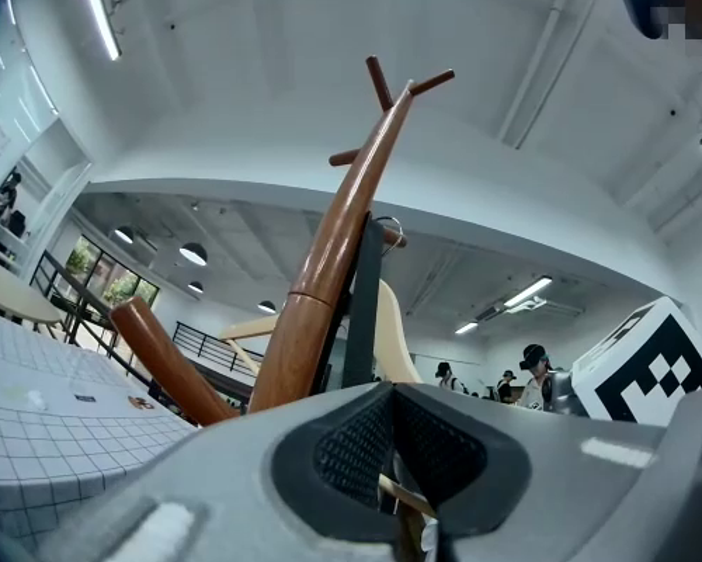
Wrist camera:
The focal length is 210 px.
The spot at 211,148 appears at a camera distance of 1.73 m.
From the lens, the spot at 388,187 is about 1.32 m away.
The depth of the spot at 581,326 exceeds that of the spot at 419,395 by 2.35 m.
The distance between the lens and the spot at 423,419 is 0.08 m.
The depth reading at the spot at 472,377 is 4.37 m.
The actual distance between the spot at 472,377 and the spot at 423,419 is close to 5.67 m.
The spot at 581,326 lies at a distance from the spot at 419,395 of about 4.79 m.
